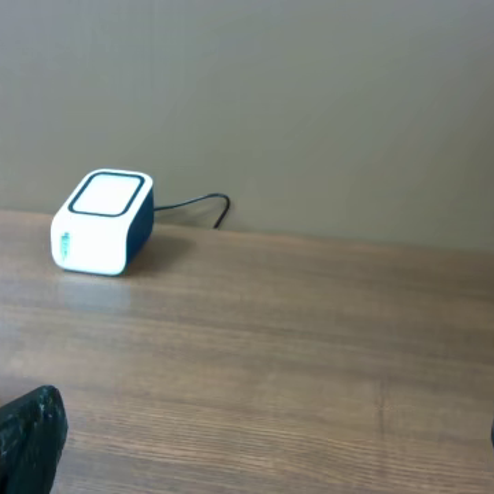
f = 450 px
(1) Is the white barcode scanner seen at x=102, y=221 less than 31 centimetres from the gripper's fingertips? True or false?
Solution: False.
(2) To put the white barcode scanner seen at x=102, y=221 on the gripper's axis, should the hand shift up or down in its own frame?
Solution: Down.
